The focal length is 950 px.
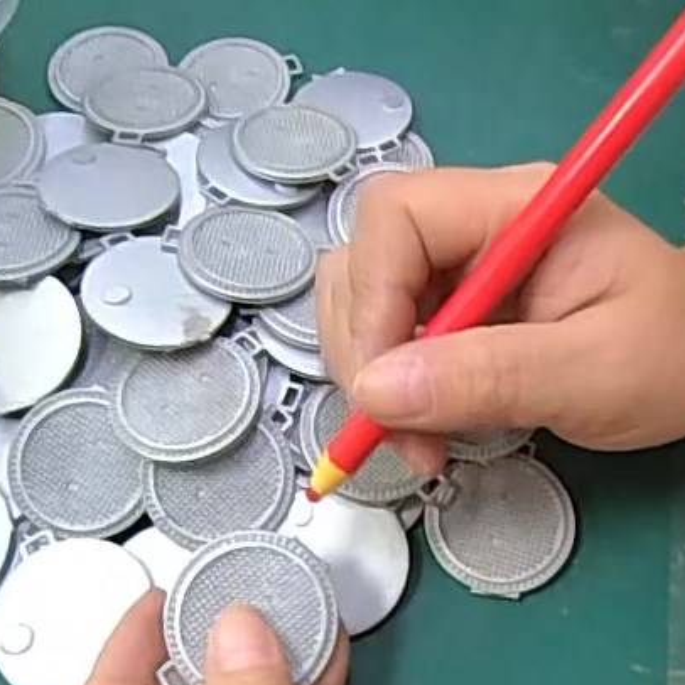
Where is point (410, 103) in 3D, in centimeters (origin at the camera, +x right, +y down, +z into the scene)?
(2.4, -8.4, 33.1)

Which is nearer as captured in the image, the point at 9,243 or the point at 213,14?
the point at 9,243

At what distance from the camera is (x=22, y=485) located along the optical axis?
10.37 inches

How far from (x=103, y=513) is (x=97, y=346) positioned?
47 millimetres

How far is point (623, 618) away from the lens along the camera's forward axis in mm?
257

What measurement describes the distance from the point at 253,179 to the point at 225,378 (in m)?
0.071

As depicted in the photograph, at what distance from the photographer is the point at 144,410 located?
0.848 feet

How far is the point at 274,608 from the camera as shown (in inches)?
9.12

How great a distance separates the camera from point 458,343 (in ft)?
0.651

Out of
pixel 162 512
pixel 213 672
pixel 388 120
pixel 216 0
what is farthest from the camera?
pixel 216 0

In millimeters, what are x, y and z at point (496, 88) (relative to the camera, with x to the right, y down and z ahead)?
(56, -92, 340)

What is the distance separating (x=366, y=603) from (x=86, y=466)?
0.085m

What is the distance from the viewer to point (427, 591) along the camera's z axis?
0.849 feet

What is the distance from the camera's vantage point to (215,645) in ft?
0.723

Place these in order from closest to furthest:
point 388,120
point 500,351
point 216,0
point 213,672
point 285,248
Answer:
point 500,351 → point 213,672 → point 285,248 → point 388,120 → point 216,0

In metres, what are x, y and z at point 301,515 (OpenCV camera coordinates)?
(-0.011, 0.048, 0.263)

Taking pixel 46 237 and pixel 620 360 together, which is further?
pixel 46 237

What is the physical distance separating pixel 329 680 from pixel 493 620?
0.051m

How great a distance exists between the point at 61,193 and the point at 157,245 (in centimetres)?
3.4

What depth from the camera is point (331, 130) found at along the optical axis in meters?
0.314

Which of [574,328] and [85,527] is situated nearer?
[574,328]

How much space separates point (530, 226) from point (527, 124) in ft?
0.477

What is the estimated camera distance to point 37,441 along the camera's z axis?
0.868 ft
